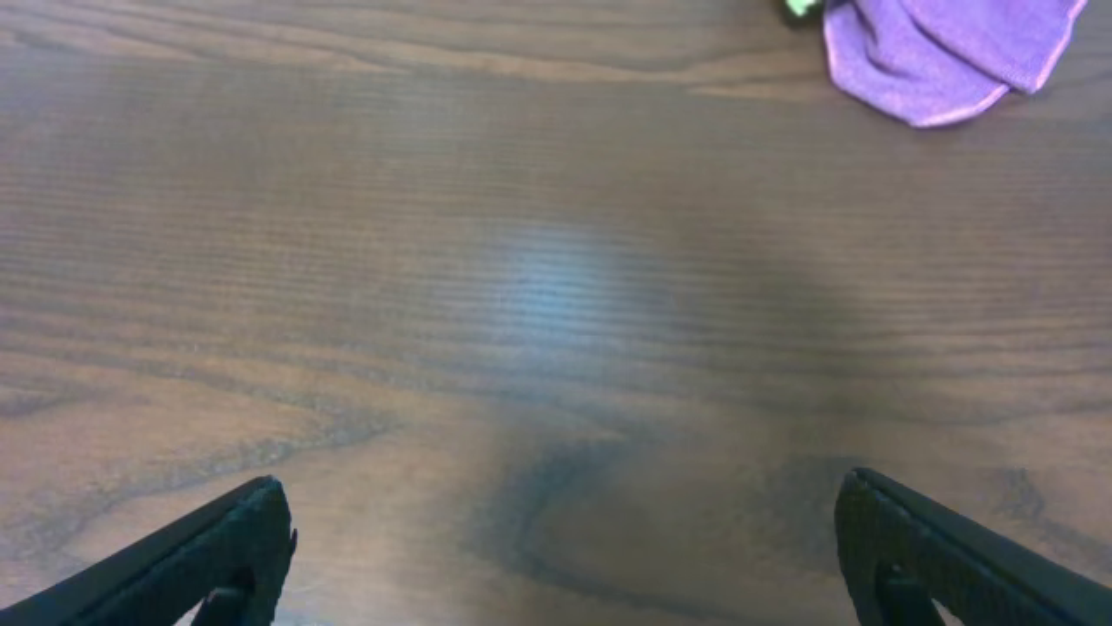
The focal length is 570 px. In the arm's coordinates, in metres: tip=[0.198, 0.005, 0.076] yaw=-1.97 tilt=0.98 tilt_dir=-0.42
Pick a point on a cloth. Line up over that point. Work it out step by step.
Cloth: pixel (928, 58)
Spot straight below the gripper: (543, 578)
Offset right in the image ~ 0.179 m
Offset up in the image ~ 0.221 m
Image right, in the arm's axes = (cos(yaw), sin(yaw)) = (cos(-1.97), sin(-1.97)) = (-0.389, -0.921)
Image up, in the arm's axes = (-sin(yaw), cos(yaw)) = (0.921, -0.389)
Move = offset right * image right + offset up * image up = 0.179 * (-0.389, -0.921) + 0.221 * (0.921, -0.389) = (0.134, -0.251) m
Target = tip + move = (0.198, 0.005) + (0.134, -0.251) = (0.332, -0.246) m
Length of the move = sqrt(0.134**2 + (-0.251)**2) = 0.285 m
Lined up before the move (within 0.02 m)? 0.285 >= 0.02, so no
